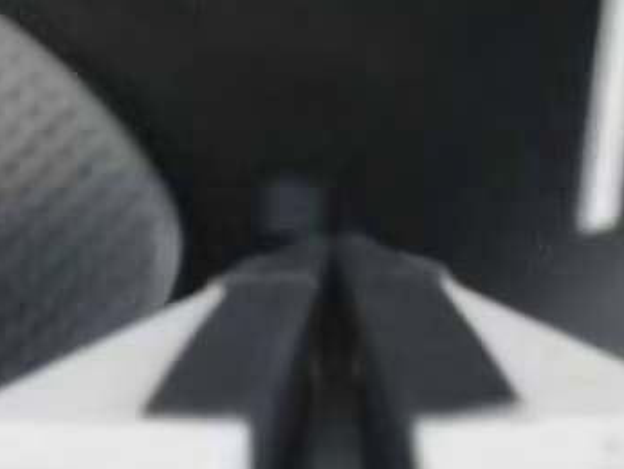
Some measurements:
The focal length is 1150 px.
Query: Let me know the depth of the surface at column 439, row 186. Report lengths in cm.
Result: Approximately 40.4 cm.
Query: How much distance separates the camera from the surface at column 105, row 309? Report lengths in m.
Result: Approximately 0.407 m.
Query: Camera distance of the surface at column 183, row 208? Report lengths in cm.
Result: Approximately 41.4 cm.
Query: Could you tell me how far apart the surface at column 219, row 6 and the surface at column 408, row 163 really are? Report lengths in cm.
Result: Approximately 8.8 cm.
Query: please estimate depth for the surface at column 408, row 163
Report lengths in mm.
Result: Approximately 405 mm.
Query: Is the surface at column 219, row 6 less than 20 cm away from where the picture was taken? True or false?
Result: False.
